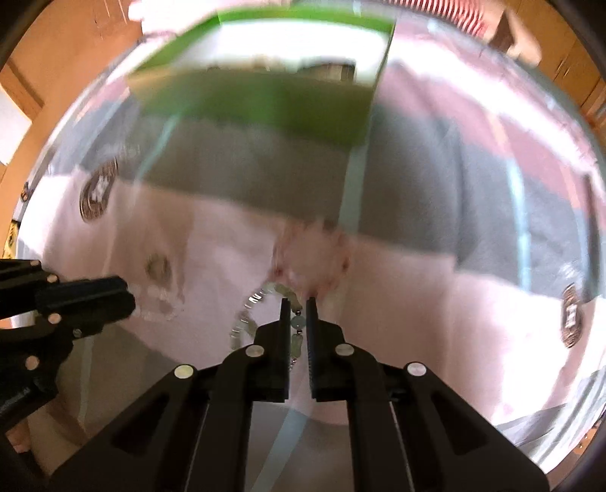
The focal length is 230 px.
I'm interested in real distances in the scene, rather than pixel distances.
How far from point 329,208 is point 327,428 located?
0.546 feet

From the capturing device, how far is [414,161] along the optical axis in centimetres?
18.4

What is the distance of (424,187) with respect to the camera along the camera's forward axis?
176 millimetres

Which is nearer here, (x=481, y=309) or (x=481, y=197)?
(x=481, y=309)

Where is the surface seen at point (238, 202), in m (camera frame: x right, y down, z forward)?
(-0.049, -0.035, 0.180)

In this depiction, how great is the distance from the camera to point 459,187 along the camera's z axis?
0.17m

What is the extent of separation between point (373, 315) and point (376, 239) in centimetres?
5.5

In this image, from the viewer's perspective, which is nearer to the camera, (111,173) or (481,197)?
(481,197)

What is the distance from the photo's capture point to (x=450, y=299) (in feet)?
0.49

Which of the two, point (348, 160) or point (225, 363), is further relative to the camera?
point (348, 160)

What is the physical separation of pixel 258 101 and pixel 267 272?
14.3 centimetres

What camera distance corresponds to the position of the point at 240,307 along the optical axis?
0.517ft

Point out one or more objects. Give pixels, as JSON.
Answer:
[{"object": "chain", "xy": [298, 323]}]

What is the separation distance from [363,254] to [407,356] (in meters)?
0.08

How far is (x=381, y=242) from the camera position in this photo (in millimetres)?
166

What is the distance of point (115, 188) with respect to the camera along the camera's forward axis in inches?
7.66

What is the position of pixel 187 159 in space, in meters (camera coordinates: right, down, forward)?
(-0.108, -0.084, 0.196)

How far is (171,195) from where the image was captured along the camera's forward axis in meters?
0.19
